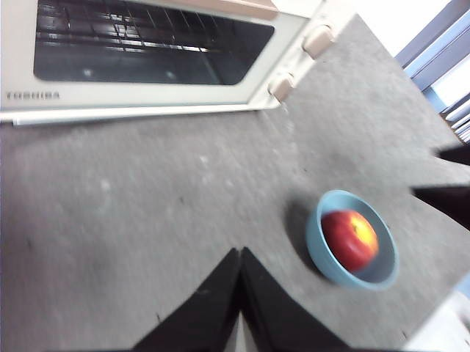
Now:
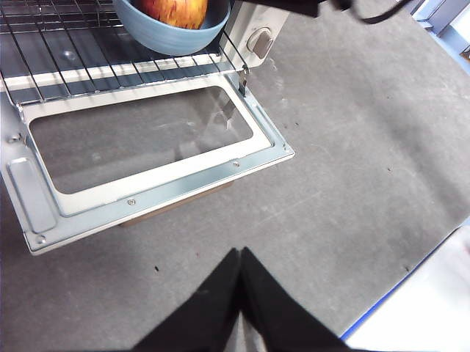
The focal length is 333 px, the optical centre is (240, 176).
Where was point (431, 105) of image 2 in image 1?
[426, 166]
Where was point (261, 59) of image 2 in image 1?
[279, 103]
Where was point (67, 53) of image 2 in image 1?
[88, 72]
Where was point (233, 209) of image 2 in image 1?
hidden
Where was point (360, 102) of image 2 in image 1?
[363, 155]
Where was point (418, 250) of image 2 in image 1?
[414, 314]
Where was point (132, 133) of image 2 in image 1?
[143, 161]
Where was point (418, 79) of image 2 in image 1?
[414, 138]
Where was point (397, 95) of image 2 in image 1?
[396, 152]
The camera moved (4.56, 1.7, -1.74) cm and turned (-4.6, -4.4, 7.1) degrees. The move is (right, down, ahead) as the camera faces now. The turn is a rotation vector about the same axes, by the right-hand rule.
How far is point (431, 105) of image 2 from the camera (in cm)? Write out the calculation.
Same point in image 1: (426, 166)
Lens distortion: small
With the camera's turn undone = (426, 166) rotated by (4.6, 4.4, -7.1) degrees = (458, 112)
Shift in x = 458 − 431 = 27 px
Pixels from centre = 458 − 240 = 218 px
Depth = (focal length × move right − pixels from centre × move ahead) ÷ shift = (333 × 4.56 − 218 × (-1.74)) ÷ 27 = (1518.48 − (-379.32)) ÷ 27 = 1897.8 ÷ 27 = 70.3 cm
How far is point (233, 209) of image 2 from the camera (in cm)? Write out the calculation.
Same point in image 1: hidden, so can't triangulate
Estimated depth ≈ 39.7 cm
